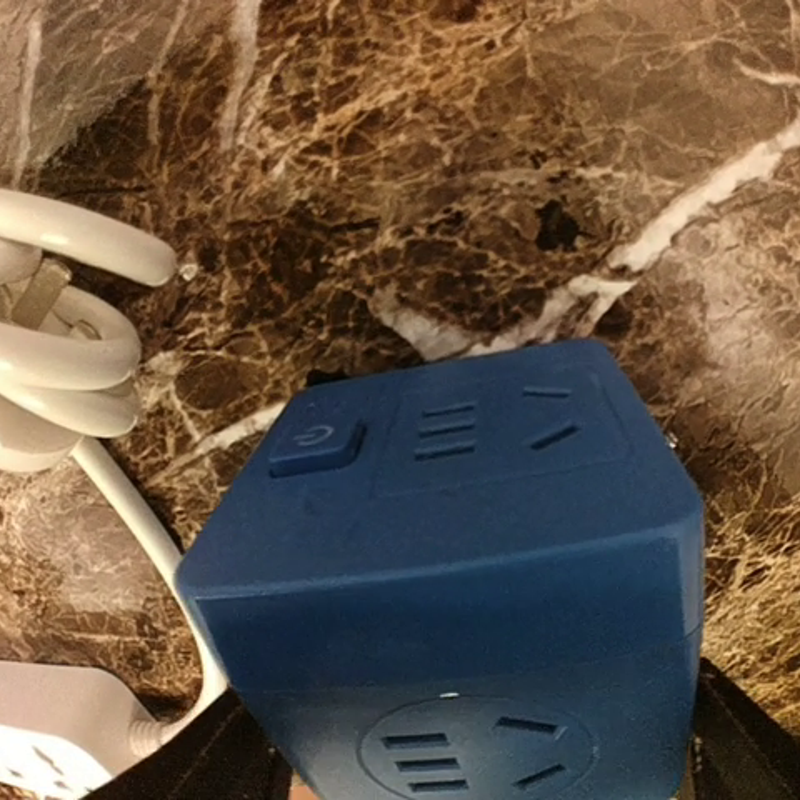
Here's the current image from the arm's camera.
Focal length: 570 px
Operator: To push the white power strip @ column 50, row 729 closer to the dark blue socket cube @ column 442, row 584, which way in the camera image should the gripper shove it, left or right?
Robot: right
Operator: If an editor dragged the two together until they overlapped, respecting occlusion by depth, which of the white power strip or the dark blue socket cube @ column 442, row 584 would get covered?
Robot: the white power strip
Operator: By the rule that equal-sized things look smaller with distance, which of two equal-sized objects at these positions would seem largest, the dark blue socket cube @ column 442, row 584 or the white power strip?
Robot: the dark blue socket cube
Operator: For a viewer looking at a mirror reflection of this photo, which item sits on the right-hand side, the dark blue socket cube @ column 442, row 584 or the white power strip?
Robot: the white power strip
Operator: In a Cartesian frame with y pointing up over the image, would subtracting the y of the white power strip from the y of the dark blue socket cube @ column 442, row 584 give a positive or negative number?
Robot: positive
